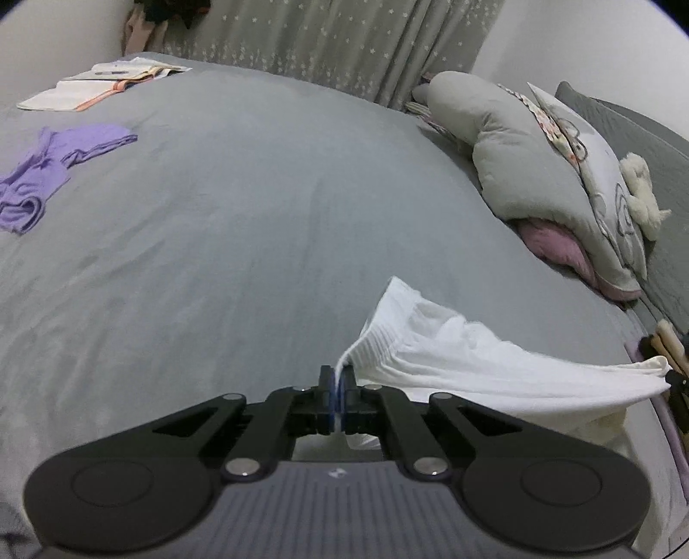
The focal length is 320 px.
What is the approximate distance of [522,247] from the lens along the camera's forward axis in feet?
2.016

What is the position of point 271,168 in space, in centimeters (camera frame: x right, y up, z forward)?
(-10.3, 19.9, 46.1)

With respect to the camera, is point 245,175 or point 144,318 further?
point 245,175

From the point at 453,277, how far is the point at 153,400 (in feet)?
1.231

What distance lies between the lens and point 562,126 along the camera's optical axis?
66.4cm

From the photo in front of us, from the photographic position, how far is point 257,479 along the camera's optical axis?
0.056 metres

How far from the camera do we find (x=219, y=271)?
28.5 cm

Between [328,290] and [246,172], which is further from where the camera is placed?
[246,172]

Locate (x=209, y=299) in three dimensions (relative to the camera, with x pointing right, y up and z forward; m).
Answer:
(-0.110, -0.002, 0.260)

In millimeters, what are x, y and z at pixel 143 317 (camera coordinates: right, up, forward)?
(-157, -16, 224)

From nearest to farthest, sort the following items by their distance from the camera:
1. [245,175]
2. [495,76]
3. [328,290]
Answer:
[328,290] → [245,175] → [495,76]

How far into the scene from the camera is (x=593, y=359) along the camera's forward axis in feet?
1.350

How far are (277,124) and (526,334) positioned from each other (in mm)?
631

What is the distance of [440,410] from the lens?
8.7cm

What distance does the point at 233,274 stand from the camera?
11.32 inches

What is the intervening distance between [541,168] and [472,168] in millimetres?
391

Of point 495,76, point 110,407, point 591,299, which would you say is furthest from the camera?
point 495,76

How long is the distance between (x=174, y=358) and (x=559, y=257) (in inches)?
29.02

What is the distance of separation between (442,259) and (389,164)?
1.067ft

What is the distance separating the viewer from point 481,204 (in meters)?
0.702

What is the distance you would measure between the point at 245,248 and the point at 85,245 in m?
0.174

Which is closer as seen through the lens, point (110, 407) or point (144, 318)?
point (110, 407)

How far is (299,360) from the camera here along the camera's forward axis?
0.818ft
